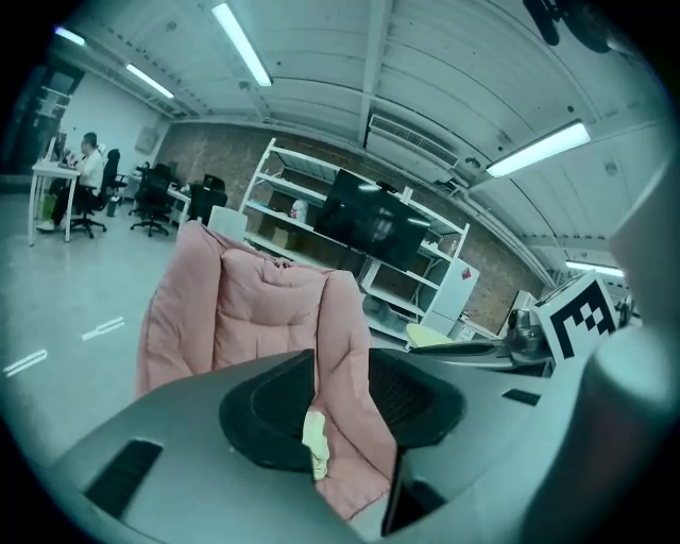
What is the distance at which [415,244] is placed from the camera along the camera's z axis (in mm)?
1776

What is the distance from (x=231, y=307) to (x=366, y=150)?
2803mm

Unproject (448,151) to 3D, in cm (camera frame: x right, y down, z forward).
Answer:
(133.7, -150.0, 150.9)

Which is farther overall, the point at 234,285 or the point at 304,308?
the point at 304,308

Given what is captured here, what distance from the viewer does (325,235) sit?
1.64 m

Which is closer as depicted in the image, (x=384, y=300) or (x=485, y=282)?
(x=384, y=300)

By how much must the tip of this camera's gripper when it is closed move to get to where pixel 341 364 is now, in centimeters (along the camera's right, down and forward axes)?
(-1.0, 26.9, 39.1)

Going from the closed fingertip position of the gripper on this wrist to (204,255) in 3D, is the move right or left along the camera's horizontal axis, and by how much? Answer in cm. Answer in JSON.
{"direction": "left", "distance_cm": 35.0}

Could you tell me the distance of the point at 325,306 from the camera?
58.8 centimetres

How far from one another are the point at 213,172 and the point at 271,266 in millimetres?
3565

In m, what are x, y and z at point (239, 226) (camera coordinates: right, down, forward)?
(-1.225, -0.526, 1.692)

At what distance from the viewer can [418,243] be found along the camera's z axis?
1.77m

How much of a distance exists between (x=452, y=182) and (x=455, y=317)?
199.6 cm

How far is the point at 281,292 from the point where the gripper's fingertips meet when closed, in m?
0.41

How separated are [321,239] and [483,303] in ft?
11.15

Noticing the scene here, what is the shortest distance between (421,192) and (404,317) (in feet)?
6.66

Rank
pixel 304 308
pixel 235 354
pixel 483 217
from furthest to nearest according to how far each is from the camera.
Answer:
pixel 483 217
pixel 304 308
pixel 235 354

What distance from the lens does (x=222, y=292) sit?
0.37m

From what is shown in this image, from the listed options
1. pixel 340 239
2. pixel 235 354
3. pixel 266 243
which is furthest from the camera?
pixel 266 243

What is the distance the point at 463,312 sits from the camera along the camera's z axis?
8.400 ft

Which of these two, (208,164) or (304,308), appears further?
(208,164)

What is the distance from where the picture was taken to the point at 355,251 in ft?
6.56

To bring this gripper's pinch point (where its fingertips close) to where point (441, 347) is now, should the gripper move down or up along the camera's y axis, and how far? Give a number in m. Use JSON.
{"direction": "down", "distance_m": 0.033}

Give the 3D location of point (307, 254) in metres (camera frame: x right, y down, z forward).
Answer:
(-0.535, -0.253, 2.443)

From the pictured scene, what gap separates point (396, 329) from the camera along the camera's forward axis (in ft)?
6.65

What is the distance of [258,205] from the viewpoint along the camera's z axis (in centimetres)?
189.1

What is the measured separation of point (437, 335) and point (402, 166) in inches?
97.70
